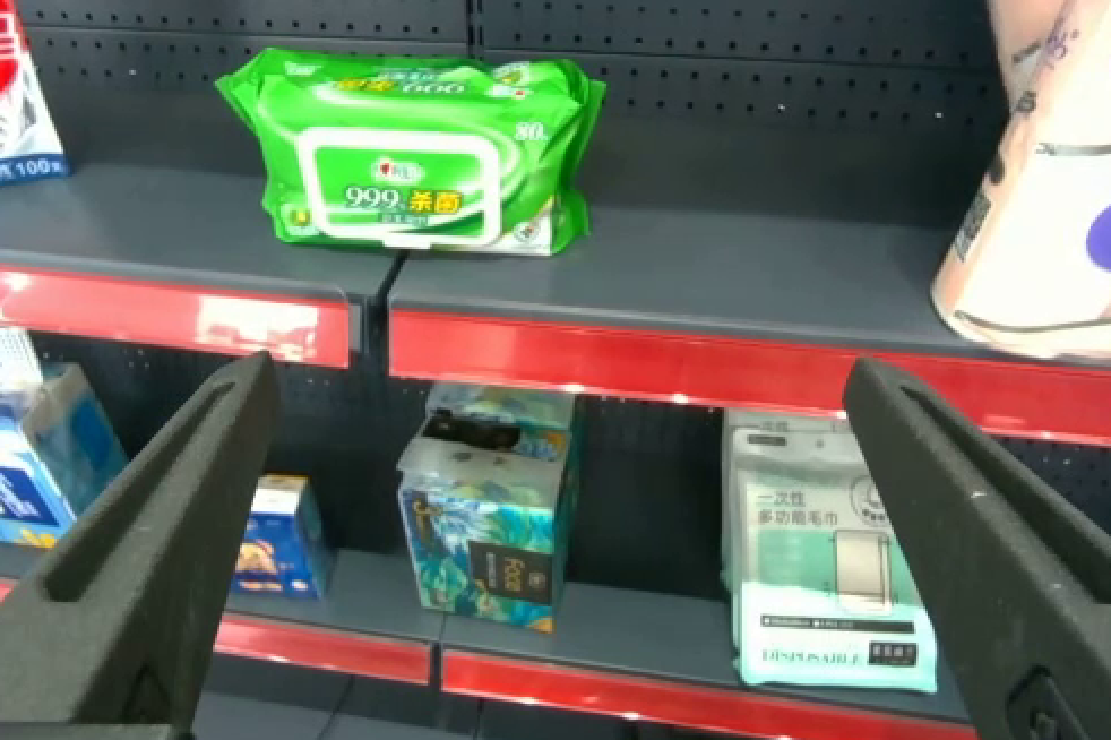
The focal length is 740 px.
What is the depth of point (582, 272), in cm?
45.4
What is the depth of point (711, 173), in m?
0.550
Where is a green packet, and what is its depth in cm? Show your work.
Position in the image: (424, 148)
Edges: (260, 145), (579, 159)
Apparent span = sqrt((579 - 260)^2 + (159 - 145)^2) = 319 px
Actual span: about 18.4 cm
Distance from the camera = focal length * actual span / apparent span = 740 * 18.4 / 319 = 42.7 cm
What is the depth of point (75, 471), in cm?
69.8
